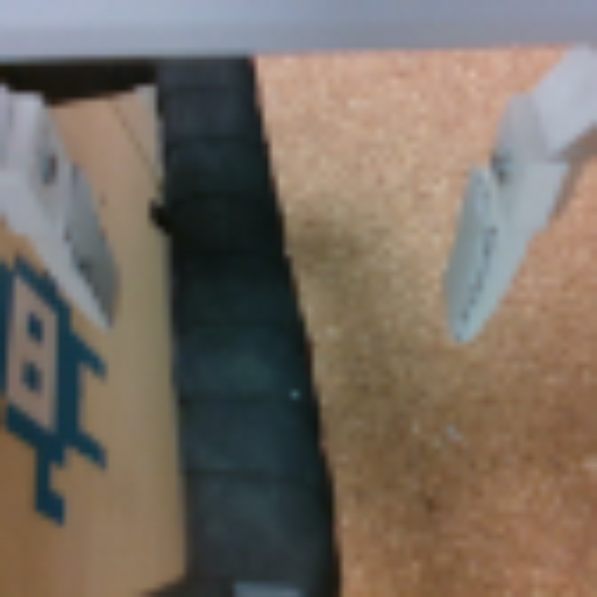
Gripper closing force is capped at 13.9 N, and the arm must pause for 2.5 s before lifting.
**Question:** Pixel column 46, row 437 and the spot at column 74, row 373: distance?
**Answer:** 30 mm.

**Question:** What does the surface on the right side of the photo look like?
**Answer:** It is a speckled, grainy brown surface that looks like cork or particle board.

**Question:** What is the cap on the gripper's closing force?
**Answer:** The closing force is capped at 13.9 N.

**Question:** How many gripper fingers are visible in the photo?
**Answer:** Two fingers

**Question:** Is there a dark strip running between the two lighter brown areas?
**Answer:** Yes, there is

